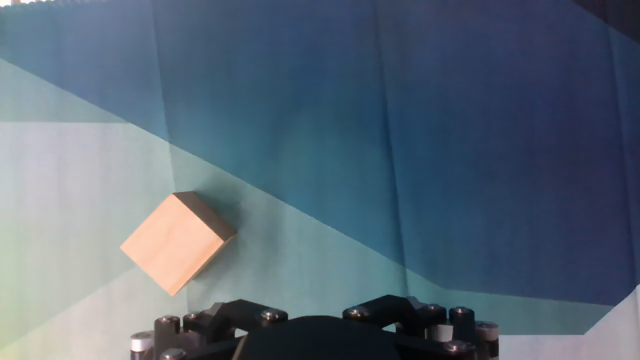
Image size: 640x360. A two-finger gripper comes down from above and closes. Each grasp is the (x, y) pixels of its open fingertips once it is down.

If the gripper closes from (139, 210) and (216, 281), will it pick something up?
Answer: Yes

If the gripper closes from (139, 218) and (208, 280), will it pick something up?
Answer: Yes

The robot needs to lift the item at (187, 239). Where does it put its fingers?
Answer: [[149, 206], [217, 271]]

